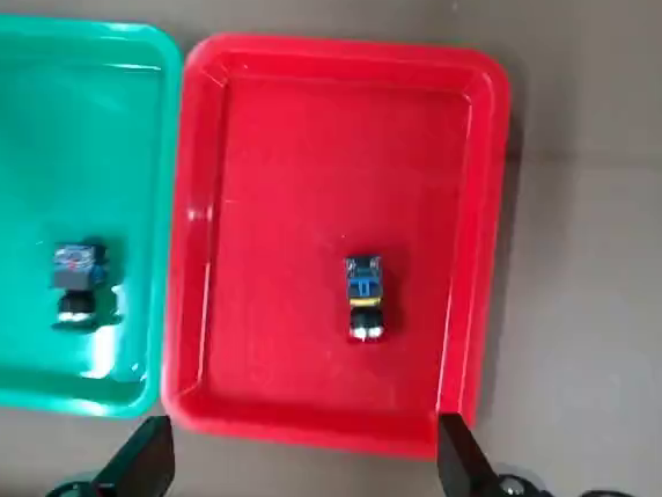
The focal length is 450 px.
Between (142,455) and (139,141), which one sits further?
(139,141)

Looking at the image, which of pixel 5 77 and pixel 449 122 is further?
pixel 5 77

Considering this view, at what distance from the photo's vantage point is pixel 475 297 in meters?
0.360

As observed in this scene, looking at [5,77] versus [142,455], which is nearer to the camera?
[142,455]

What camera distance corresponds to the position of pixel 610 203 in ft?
1.244

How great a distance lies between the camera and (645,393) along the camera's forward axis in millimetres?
381

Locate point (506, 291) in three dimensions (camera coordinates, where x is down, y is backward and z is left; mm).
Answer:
(37, -387, -152)

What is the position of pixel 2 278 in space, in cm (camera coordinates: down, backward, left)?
(2.8, -41.4, 30.5)

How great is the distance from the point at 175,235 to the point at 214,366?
12.3 centimetres

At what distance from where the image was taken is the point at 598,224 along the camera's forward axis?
380 mm

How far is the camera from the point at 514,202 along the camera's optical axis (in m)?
0.385

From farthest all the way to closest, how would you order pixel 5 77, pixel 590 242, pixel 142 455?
1. pixel 5 77
2. pixel 590 242
3. pixel 142 455

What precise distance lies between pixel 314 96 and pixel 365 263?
0.498ft

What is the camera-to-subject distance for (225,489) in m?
0.406

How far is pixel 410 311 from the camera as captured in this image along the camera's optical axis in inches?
15.32

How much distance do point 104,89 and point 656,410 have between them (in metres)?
0.561

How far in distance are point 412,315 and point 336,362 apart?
0.259 ft

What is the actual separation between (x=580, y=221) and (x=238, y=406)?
0.338 metres

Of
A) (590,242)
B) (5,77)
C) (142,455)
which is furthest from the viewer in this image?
(5,77)

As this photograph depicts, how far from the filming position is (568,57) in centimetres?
37.9

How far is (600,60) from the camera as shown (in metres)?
0.377

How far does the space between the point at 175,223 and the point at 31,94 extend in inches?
7.37

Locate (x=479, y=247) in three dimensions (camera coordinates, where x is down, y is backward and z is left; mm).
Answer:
(-1, -357, -119)
